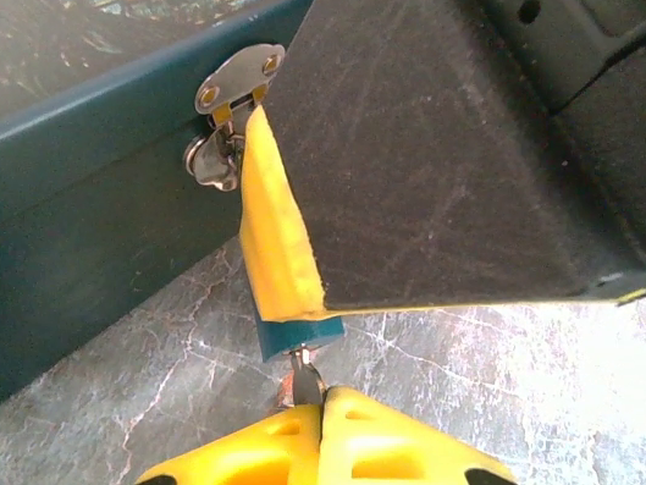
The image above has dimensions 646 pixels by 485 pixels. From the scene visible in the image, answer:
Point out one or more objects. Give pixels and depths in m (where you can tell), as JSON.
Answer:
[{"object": "tin", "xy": [53, 226], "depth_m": 0.083}, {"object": "padlock", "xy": [297, 340], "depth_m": 0.096}, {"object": "key", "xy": [303, 381]}]

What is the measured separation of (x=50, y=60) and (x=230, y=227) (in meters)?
0.073

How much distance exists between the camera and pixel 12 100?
2.61 inches

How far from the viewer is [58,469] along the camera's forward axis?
10.7 cm

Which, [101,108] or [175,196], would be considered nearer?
[101,108]

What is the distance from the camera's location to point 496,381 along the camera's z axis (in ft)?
0.450

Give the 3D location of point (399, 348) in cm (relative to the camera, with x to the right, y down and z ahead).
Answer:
(2.2, 3.0, 13.8)

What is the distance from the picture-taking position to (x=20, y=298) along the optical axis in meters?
0.089

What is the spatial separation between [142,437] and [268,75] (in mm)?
88

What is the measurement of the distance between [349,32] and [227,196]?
69mm

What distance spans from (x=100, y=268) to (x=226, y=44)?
55mm

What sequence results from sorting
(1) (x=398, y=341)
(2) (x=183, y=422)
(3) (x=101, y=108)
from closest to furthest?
(3) (x=101, y=108)
(2) (x=183, y=422)
(1) (x=398, y=341)

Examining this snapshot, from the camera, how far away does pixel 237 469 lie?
0.072 m

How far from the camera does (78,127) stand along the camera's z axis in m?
0.071

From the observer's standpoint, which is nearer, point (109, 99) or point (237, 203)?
point (109, 99)

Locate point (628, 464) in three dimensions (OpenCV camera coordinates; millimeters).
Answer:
(83, 60, 131)

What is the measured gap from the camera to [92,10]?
0.260 feet

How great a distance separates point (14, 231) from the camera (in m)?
0.077
